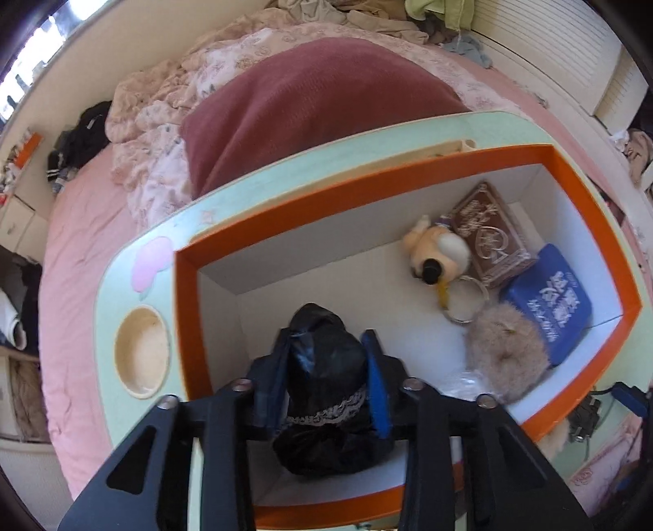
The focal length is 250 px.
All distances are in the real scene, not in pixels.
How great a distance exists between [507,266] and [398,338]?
3.11 inches

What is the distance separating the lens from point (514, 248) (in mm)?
115

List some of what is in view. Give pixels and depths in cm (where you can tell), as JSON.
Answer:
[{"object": "black scrunchie", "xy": [326, 367], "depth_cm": 9.5}, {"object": "orange box", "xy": [591, 228]}]

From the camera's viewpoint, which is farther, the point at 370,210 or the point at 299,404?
the point at 370,210

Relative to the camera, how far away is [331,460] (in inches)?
3.60

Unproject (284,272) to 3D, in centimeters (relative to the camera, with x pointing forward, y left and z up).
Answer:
(16.1, 2.6, 0.1)

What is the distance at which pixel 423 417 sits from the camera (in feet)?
0.197

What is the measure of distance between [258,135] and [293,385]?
0.220 m

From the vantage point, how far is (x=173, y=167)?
322 mm

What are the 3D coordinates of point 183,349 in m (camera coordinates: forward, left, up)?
(0.095, 0.062, -0.033)

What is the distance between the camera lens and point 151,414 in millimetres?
56

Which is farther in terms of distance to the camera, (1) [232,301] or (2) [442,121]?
(2) [442,121]

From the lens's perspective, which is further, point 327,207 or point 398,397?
point 327,207

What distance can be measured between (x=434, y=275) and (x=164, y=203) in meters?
0.336

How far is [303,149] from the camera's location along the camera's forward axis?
21.3cm

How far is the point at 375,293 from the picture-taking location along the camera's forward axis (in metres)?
0.151

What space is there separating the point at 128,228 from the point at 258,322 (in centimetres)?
49.2

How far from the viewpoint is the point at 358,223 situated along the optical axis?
0.450 ft
